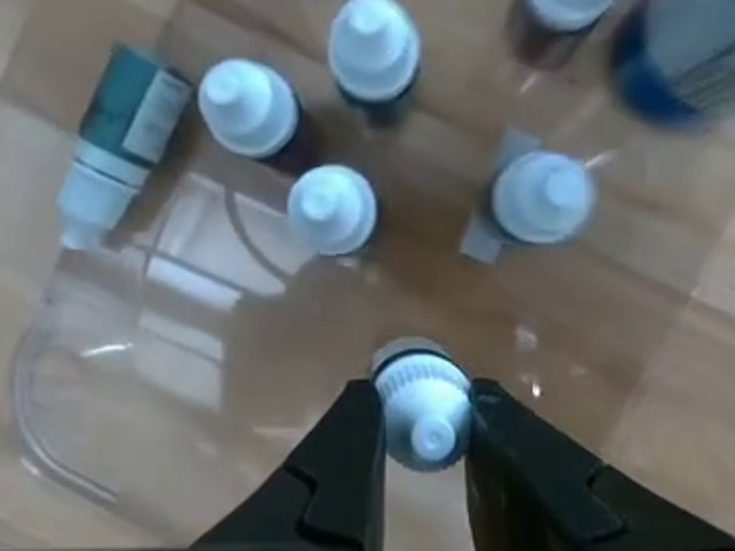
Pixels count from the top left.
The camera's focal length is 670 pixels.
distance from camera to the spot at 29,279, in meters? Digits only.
0.175
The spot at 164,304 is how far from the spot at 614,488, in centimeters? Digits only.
13.2
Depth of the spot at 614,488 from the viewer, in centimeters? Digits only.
6.8
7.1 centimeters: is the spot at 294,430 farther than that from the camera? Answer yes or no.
yes
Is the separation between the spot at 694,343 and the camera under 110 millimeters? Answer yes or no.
no
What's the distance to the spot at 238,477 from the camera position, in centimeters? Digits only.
17.3
